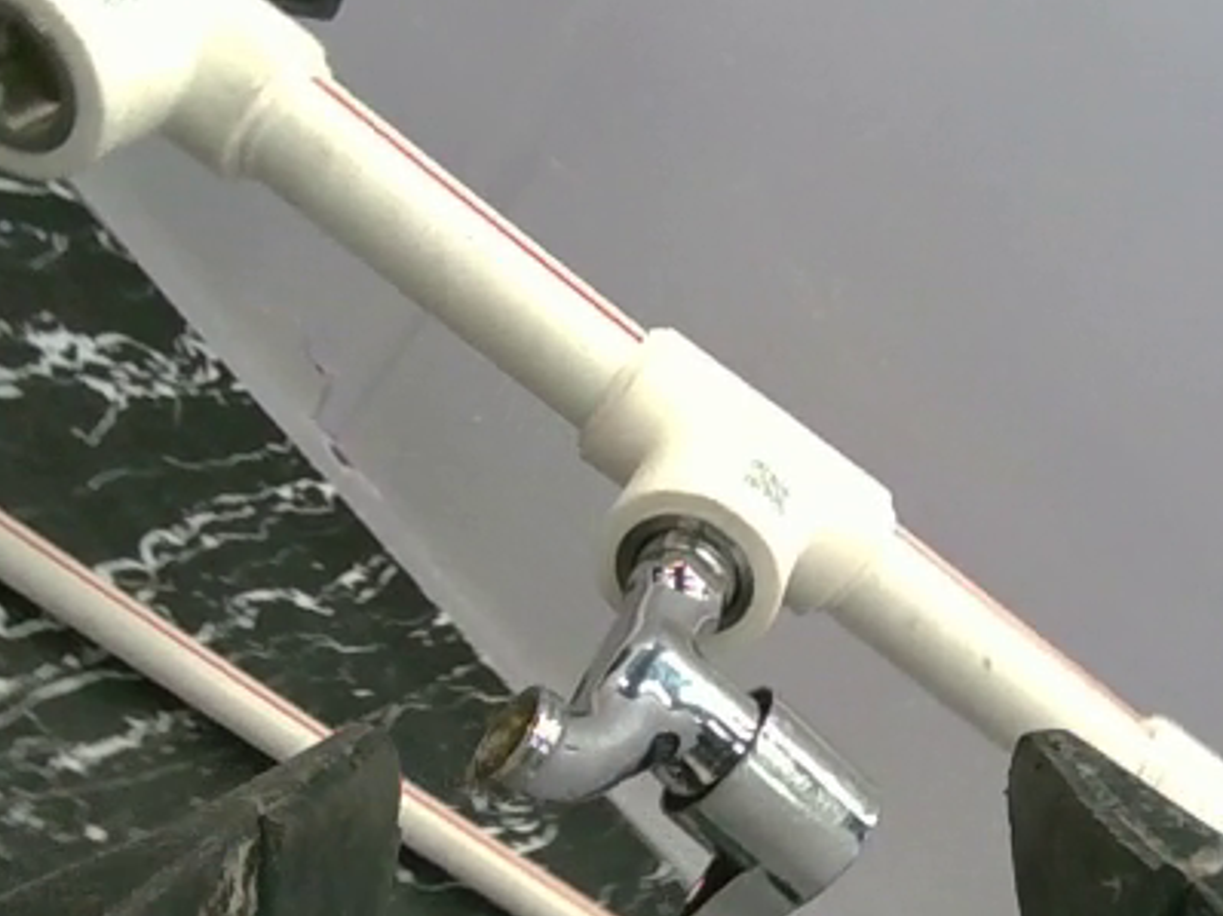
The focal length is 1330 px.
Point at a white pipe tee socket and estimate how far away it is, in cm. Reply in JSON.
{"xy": [715, 461], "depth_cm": 25.6}
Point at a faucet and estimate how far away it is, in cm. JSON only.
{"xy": [663, 721], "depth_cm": 21.7}
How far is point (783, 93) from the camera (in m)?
0.638
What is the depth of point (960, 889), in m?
0.713
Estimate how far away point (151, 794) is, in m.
0.581
